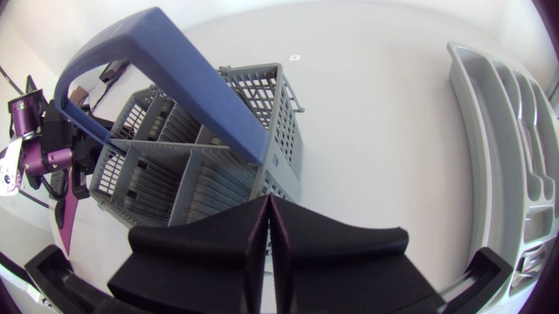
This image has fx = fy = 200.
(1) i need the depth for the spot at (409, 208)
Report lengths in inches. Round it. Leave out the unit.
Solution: 6
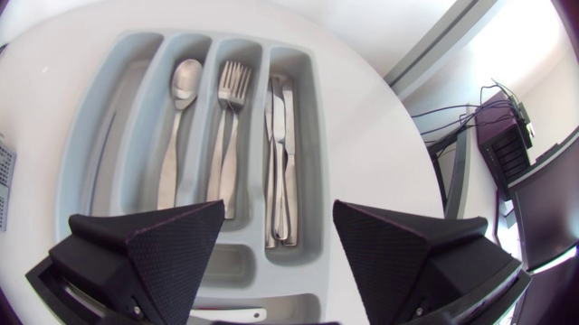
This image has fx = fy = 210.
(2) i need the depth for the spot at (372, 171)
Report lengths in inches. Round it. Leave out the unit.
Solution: 11
